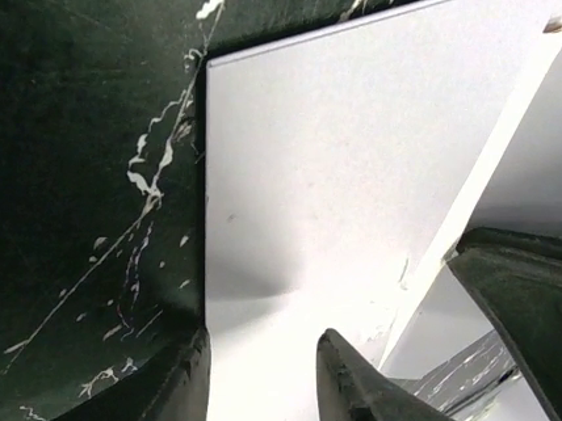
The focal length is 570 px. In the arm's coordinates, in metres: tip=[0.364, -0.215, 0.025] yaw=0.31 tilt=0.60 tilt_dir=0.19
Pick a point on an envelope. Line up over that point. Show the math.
Envelope: pixel (313, 168)
Where the gripper would land: (245, 315)
Offset right in the image ≈ 0.018 m
Offset up in the image ≈ 0.046 m
Image right, in the arm's axes = (cos(yaw), sin(yaw)) = (cos(0.31), sin(0.31)) = (0.952, 0.305)
Image up, in the arm's axes = (-sin(yaw), cos(yaw)) = (-0.305, 0.952)
Move = offset right × image right + offset up × image up = 0.018 × (0.952, 0.305) + 0.046 × (-0.305, 0.952) = (0.003, 0.049) m
New position = tip + move = (0.364, -0.215) + (0.003, 0.049) = (0.367, -0.166) m
Length of the move = √(0.003² + 0.049²) = 0.049 m
Lined up already (within 0.02 m)? 0.049 ≥ 0.02, so no
